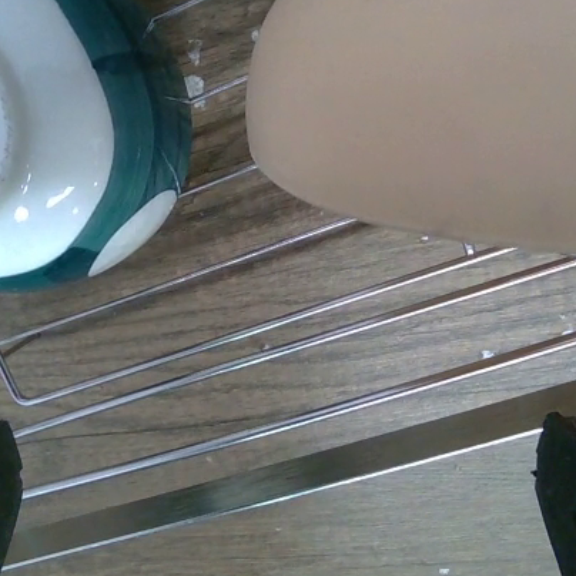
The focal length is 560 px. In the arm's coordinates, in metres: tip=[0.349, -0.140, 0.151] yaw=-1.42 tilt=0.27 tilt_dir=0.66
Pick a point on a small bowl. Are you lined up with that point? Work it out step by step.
Small bowl: at (3, 123)
Where the gripper would land: (322, 265)
Offset right in the picture ≈ -0.077 m
Offset up in the picture ≈ 0.056 m
Picture right, in the arm's axes = (cos(yaw), sin(yaw)) = (cos(-1.42), sin(-1.42)) = (0.150, -0.989)
Picture up, in the arm's axes = (-sin(yaw), cos(yaw)) = (0.989, 0.150)
Move = offset right × picture right + offset up × picture up = -0.077 × (0.150, -0.989) + 0.056 × (0.989, 0.150) = (0.044, 0.085) m
Goal = tip + move = (0.349, -0.140) + (0.044, 0.085) = (0.393, -0.055) m
Length of the move = √(0.044² + 0.085²) = 0.096 m
Lined up (within 0.02 m)? 0.096 ≥ 0.02, so no
